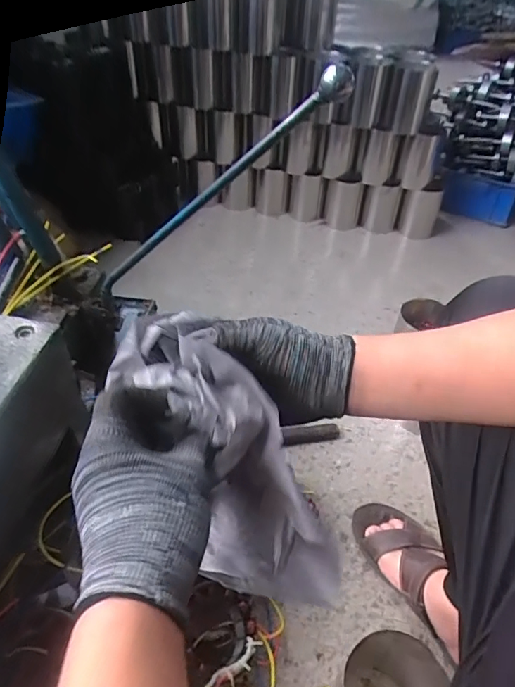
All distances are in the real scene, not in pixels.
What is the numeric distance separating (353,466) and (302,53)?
3.700ft

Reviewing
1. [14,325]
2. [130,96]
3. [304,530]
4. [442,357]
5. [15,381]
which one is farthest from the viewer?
[130,96]

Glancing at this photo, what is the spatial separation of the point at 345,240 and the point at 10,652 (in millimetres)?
1322

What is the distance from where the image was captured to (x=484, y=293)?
51.8 centimetres

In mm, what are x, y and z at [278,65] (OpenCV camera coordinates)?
(58, -780, 1359)

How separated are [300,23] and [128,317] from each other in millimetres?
1026

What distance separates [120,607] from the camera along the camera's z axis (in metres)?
0.223

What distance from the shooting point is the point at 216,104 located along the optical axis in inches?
56.95

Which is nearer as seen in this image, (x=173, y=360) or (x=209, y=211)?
(x=173, y=360)

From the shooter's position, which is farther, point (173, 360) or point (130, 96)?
point (130, 96)

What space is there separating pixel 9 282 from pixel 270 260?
92.6 cm

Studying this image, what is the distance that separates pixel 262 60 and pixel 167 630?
1453mm

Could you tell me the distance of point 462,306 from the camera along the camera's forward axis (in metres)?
0.536

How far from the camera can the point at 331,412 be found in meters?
0.398

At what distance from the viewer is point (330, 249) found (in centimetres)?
148.8

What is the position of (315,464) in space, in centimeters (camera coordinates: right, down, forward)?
(11.0, 23.0, 91.7)

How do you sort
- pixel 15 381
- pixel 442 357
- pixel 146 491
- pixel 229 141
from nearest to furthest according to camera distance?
pixel 146 491 → pixel 442 357 → pixel 15 381 → pixel 229 141

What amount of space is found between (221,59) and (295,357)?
1.284 m

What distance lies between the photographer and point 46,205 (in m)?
1.419

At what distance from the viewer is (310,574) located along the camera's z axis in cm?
39.8

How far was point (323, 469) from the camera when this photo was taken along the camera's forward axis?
0.911 metres

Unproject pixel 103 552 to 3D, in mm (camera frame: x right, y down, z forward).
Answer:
(-80, 108, 250)

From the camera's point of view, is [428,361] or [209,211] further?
[209,211]
